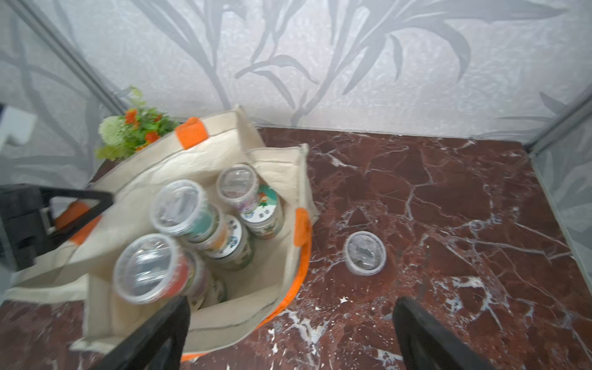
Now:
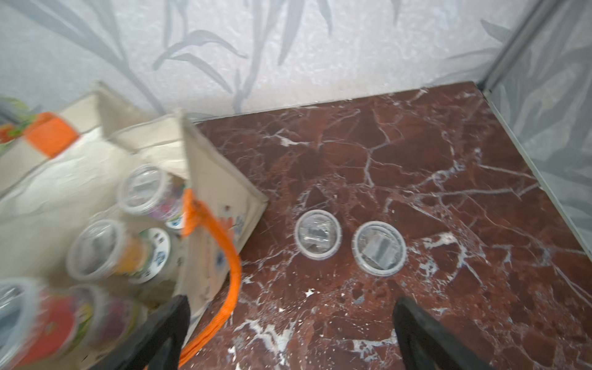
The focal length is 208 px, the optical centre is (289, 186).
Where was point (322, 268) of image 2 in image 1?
[358, 282]
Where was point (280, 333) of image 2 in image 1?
[314, 328]
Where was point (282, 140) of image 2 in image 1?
[333, 159]
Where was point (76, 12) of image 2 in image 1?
[191, 25]
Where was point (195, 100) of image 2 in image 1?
[261, 108]
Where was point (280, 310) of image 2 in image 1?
[316, 308]
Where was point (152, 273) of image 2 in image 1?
[224, 252]
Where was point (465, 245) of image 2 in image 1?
[491, 292]
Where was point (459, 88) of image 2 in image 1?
[506, 146]
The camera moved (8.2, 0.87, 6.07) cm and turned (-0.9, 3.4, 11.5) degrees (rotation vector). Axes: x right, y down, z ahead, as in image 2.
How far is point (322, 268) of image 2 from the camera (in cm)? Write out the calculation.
Match in image 1: (358, 282)
Lens distortion: small, but non-square pixels can throw off triangulation
Depth by eye ≈ 34.6 cm
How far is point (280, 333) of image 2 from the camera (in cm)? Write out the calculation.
Match in image 1: (314, 328)
Lens distortion: small, but non-square pixels can throw off triangulation
Depth by eye ≈ 31.3 cm
